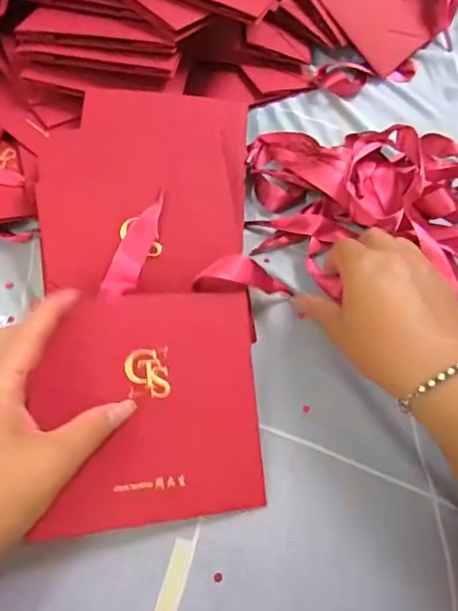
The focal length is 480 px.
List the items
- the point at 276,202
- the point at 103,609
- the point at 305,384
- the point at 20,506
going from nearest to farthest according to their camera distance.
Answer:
the point at 20,506, the point at 103,609, the point at 305,384, the point at 276,202

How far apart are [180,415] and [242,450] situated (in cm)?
4.6

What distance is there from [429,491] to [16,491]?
0.790ft

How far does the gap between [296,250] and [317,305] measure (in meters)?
0.058

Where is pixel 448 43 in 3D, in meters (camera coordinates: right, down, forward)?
(0.243, -0.290, 0.530)

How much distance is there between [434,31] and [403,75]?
0.074 metres

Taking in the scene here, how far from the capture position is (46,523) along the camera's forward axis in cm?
26.7

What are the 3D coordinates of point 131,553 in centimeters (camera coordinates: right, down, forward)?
(-5.9, 15.0, 29.0)

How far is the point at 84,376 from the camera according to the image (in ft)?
0.943

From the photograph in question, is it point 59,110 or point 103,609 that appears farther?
point 59,110

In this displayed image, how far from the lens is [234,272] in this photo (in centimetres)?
33.6

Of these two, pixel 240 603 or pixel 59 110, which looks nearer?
pixel 240 603

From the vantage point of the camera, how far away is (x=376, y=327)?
0.927ft

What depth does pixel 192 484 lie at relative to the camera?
0.985 ft

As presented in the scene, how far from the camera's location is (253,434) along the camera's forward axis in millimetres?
309

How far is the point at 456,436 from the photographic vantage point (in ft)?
0.835

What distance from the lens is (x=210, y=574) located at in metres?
0.283

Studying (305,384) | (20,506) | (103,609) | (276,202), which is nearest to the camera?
(20,506)

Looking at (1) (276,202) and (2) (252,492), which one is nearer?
(2) (252,492)

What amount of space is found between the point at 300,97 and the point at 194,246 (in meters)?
0.234

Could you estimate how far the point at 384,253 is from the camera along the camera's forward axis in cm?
30.7

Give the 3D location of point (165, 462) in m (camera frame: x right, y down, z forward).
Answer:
(-0.040, 0.098, 0.299)

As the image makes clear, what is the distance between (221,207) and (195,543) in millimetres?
230
